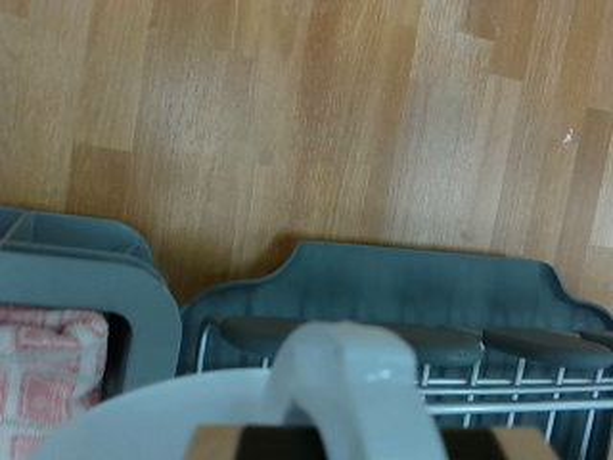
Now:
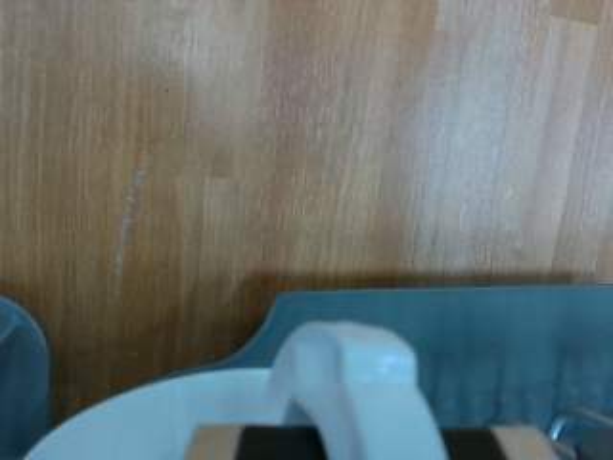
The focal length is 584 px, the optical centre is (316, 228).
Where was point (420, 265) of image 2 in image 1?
[395, 238]
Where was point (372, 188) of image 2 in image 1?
[364, 181]
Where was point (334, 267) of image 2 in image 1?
[336, 233]
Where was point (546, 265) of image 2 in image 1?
[486, 246]
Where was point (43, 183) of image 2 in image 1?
[157, 159]
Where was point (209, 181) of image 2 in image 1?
[258, 167]
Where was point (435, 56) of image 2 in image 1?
[409, 96]
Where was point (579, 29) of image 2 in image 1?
[509, 83]
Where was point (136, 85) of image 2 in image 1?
[218, 102]
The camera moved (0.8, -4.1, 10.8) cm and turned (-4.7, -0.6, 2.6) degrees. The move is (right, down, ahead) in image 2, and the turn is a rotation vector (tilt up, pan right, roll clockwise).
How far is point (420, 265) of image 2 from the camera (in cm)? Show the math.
Match in image 1: (395, 238)
Lens distortion: small
With the camera's turn undone = (395, 238) rotated by (4.7, 0.6, -2.6) degrees = (401, 186)
Disparity in y = 186 - 265 = -79 px
Pixels from centre = 186 - 228 = -42 px
Depth = (focal length * move down - pixels from centre * move ahead) / disparity = (584 * (-4.1) - (-42) * 10.8) / (-79) = (-2394.4 - (-453.6)) / (-79) = -1940.8 / (-79) = 24.6 cm
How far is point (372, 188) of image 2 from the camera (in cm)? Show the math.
Match in image 1: (364, 181)
Lens distortion: small
With the camera's turn undone = (364, 181) rotated by (4.7, 0.6, -2.6) degrees = (367, 130)
Disparity in y = 130 - 188 = -58 px
Pixels from centre = 130 - 228 = -98 px
Depth = (focal length * move down - pixels from centre * move ahead) / disparity = (584 * (-4.1) - (-98) * 10.8) / (-58) = (-2394.4 - (-1058.4)) / (-58) = -1336 / (-58) = 23.0 cm
